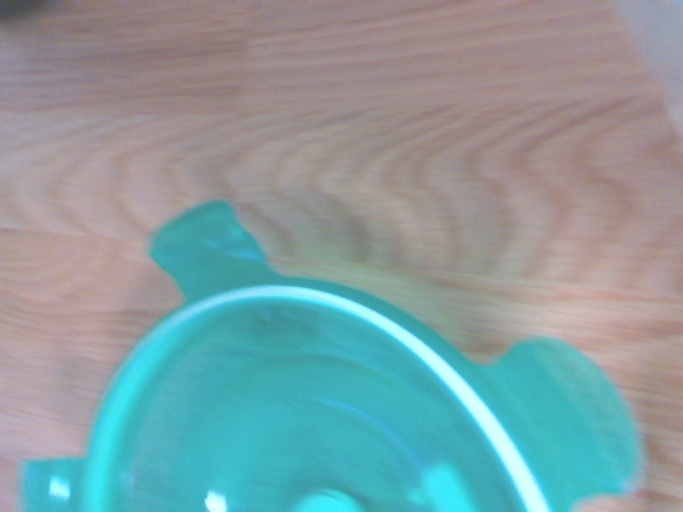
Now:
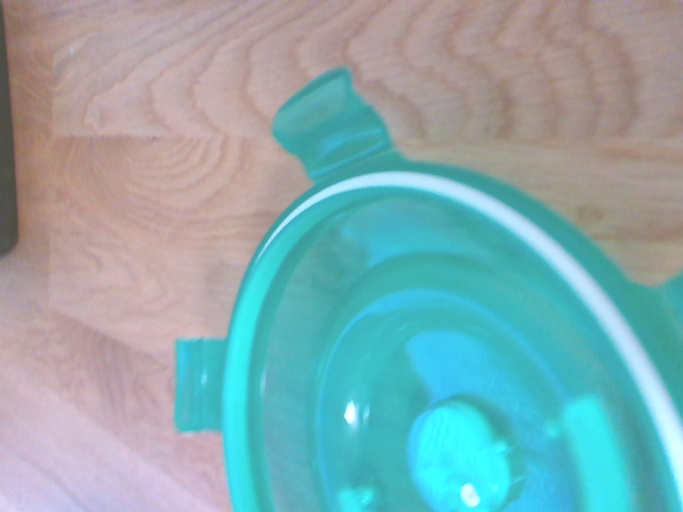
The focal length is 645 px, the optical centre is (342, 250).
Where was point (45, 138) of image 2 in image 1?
out of view
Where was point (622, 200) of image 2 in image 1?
[449, 319]
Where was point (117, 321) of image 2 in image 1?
out of view
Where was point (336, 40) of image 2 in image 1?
[214, 164]
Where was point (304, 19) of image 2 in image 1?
[183, 142]
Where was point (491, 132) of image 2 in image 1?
[349, 257]
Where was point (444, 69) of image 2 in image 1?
[310, 202]
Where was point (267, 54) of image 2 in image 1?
[143, 167]
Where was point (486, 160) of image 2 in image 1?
[344, 279]
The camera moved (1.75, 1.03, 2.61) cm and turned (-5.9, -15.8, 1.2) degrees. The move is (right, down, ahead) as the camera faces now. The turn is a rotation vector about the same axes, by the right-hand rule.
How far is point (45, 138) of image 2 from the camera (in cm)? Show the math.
Match in image 1: out of view, so can't triangulate
Estimated depth ≈ 32.8 cm
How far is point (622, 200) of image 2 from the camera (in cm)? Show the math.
Match in image 1: (449, 319)
Lens distortion: small
Without the rotation = (449, 319) rotated by (5.9, 15.8, -1.2) degrees = (646, 251)
Parallax in y = 251 - 200 = 51 px
Pixels from centre = 251 - 250 = 1 px
Depth = (focal length * move down - pixels from centre * move ahead) / parallax = (645 * 1.03 - 1 * 2.61) / 51 = (664.35 - 2.61) / 51 = 661.74 / 51 = 13.0 cm
